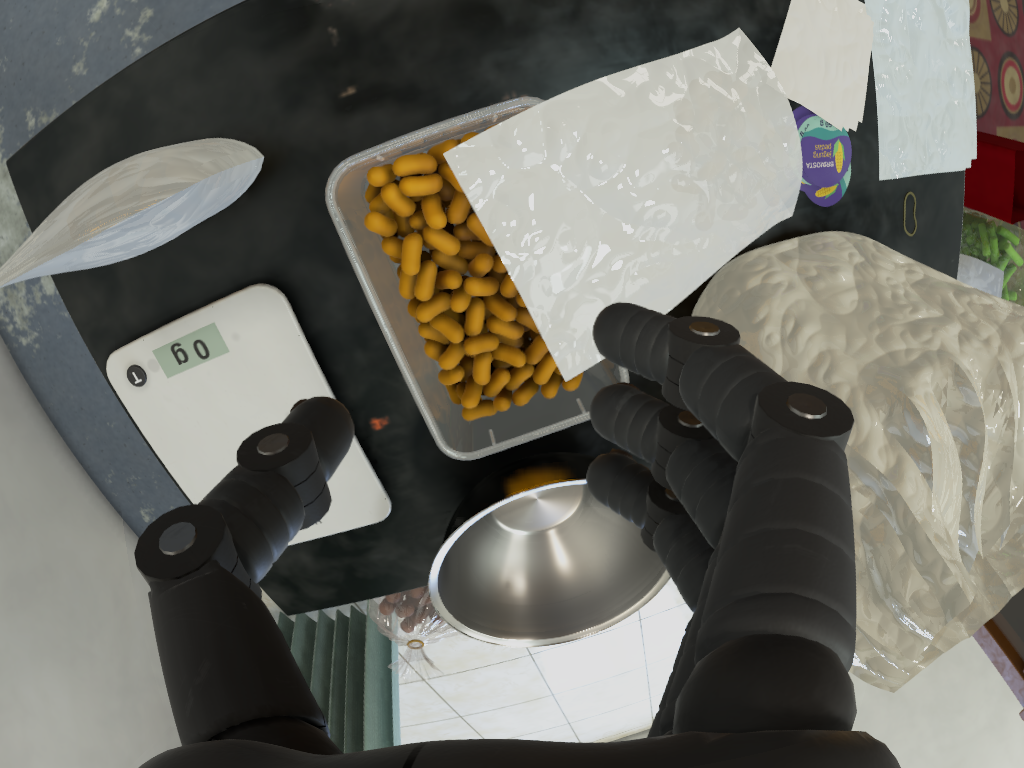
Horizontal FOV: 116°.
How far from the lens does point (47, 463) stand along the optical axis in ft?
2.049

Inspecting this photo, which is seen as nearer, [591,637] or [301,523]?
[301,523]

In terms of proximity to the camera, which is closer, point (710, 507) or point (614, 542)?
point (710, 507)

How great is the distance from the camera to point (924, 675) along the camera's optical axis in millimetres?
1388

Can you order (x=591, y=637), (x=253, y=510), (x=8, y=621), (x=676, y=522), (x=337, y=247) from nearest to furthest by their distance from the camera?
(x=253, y=510) < (x=676, y=522) < (x=337, y=247) < (x=8, y=621) < (x=591, y=637)

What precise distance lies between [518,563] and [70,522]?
2.706 feet

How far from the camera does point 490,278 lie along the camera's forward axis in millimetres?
307

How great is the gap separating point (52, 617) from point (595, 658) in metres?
1.291

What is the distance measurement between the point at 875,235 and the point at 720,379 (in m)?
0.427

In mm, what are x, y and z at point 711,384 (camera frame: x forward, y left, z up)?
(90, -37, 0)

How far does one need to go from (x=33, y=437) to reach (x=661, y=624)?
1502 millimetres

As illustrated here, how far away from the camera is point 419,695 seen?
4.052 ft

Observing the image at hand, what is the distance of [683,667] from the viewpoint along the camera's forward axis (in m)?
0.064

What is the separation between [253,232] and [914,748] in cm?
248.7

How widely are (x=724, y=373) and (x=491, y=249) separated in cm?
23.5

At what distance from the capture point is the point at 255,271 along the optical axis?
306 millimetres

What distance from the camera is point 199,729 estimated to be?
48mm

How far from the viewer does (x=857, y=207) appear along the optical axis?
35.0 cm

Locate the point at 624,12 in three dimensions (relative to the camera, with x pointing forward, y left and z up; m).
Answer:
(0.259, -0.072, 0.238)

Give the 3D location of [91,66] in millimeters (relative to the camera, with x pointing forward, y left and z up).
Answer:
(422, 574, 434)

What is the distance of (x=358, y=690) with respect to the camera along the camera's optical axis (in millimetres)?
814

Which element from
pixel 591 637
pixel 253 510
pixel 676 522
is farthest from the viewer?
pixel 591 637

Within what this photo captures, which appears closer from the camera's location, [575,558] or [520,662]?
[575,558]
